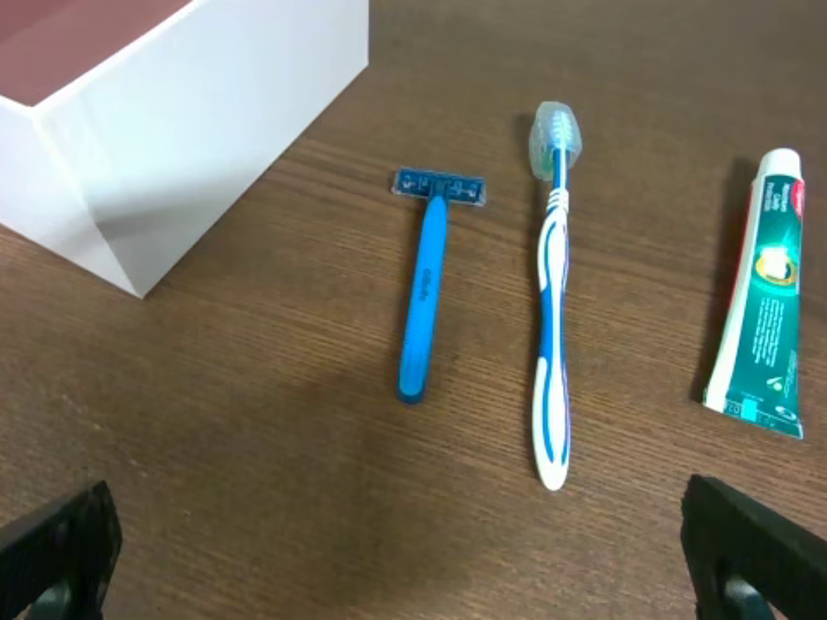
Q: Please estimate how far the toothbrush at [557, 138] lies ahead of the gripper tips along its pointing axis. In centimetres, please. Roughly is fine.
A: 20 cm
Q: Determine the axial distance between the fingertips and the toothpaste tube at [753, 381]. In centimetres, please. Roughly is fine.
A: 11 cm
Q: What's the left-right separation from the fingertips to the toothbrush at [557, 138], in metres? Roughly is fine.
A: right 0.08 m
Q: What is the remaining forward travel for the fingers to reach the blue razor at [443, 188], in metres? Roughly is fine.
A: 0.19 m
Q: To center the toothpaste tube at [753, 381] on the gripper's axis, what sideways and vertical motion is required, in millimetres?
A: right 138 mm and down 41 mm
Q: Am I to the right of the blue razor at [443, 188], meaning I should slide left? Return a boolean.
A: false
